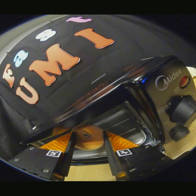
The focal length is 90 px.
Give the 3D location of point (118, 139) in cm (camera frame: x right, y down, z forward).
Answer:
(3.1, 6.6, 10.8)

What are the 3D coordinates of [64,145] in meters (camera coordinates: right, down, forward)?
(-0.042, 0.073, 0.094)

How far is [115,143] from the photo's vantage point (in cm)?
9.8

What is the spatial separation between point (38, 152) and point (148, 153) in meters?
0.112

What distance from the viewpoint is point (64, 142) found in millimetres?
102

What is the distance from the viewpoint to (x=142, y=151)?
0.065 meters

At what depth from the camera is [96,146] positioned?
0.117 meters

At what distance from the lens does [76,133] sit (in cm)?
13.2

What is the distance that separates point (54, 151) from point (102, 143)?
0.077 meters

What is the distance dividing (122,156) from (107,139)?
47 mm

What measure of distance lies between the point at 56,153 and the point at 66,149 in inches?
0.89

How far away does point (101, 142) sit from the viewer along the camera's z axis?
0.393 ft

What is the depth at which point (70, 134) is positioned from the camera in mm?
129

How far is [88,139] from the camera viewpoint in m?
0.123
